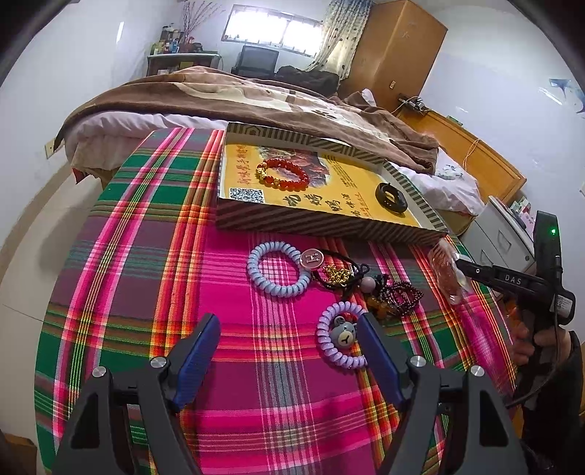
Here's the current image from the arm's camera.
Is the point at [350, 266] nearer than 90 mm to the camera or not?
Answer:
Nope
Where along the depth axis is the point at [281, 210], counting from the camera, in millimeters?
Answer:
I'd say 199 mm.
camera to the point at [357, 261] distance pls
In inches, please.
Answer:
Somewhere near 9.0 in.
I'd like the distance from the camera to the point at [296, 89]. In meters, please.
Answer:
It's about 1.620 m away.
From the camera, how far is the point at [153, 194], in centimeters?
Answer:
It's roughly 21.0 cm from the lens.
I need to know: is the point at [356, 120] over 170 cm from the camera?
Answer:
Nope
